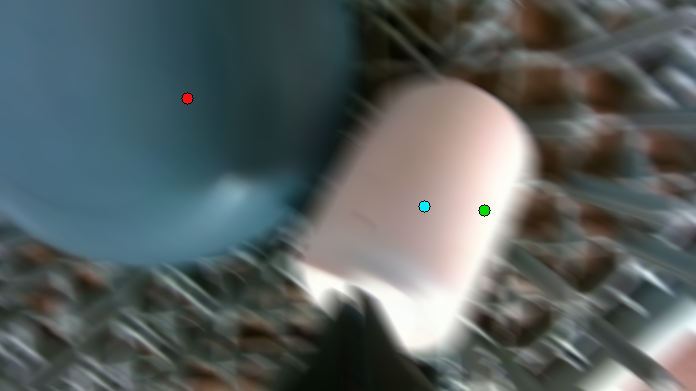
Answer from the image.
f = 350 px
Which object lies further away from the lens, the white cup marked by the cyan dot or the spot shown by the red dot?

The farther one is the spot shown by the red dot.

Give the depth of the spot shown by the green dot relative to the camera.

The spot shown by the green dot sits about 0.117 m away.

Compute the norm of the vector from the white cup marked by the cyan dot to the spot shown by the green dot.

About 0.022 m apart.

